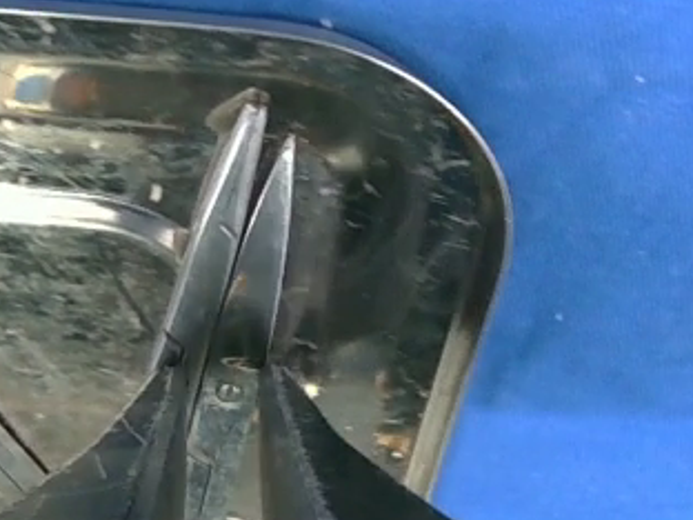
- What distance is the point at (547, 252) from the camera at?
- 132 mm
- What distance is the point at (332, 201) from the camera at?
- 127 mm
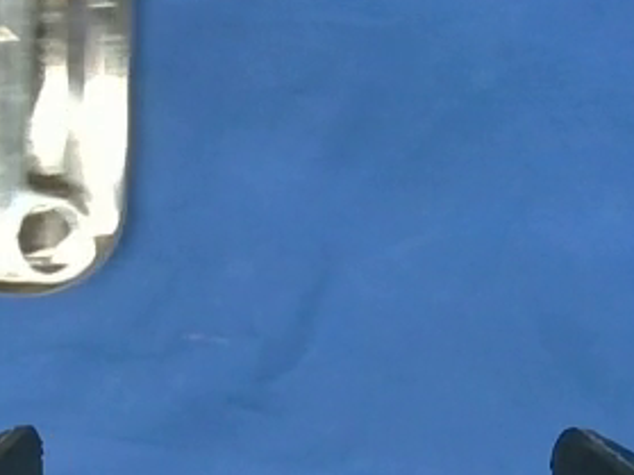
- What distance is the point at (578, 94) from the camera at?
- 265 mm
- What distance is the point at (55, 76) from the camera at?
- 268 mm
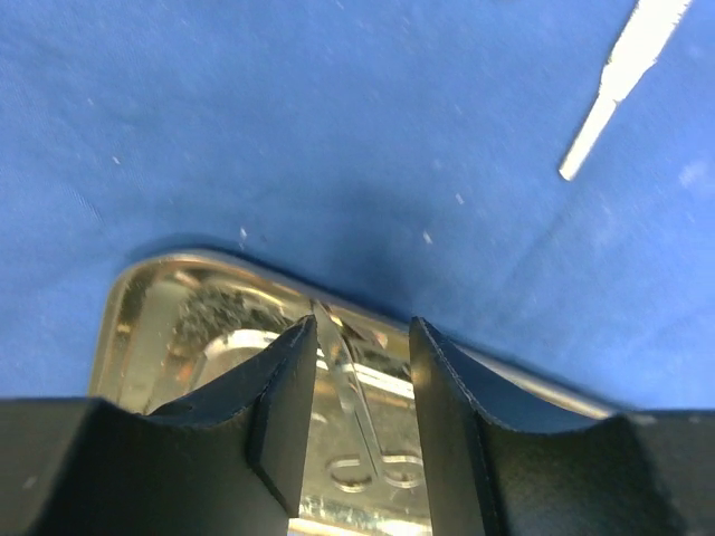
- What distance is the point at (359, 53) from the camera at?
- 109 mm
- What distance is the point at (136, 257) from the camera at?
- 144 mm
